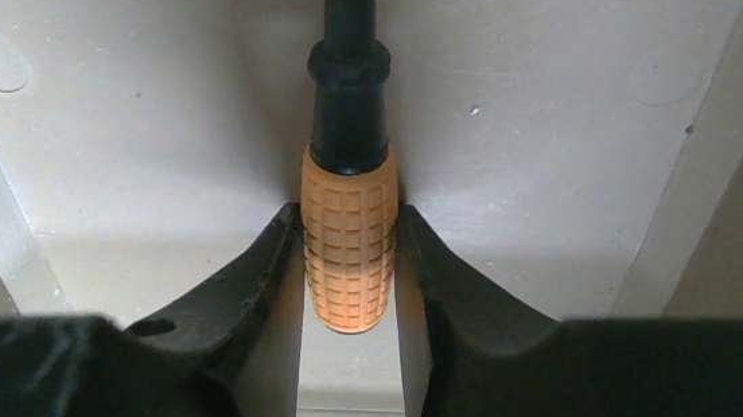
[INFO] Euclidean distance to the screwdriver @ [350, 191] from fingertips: 2.8 cm
